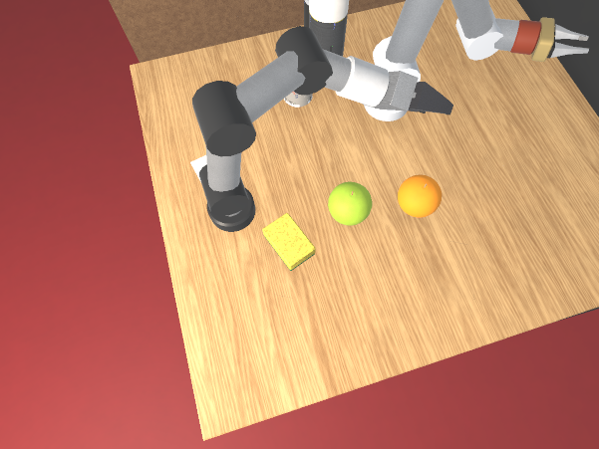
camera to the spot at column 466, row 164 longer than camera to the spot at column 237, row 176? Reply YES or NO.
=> YES
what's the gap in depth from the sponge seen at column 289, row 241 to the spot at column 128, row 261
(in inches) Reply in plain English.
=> 32.7 inches.
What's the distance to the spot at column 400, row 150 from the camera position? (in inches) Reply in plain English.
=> Somewhere near 34.0 inches.
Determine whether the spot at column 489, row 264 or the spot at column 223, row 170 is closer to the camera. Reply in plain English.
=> Closer: the spot at column 223, row 170
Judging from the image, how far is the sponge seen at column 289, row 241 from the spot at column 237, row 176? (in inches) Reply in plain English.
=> Just about 6.3 inches.
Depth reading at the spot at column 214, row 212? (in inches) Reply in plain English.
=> That's 28.0 inches.
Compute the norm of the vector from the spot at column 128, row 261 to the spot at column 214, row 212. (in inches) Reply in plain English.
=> Approximately 40.2 inches.
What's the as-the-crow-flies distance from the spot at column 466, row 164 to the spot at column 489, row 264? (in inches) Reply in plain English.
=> Estimated: 8.4 inches.
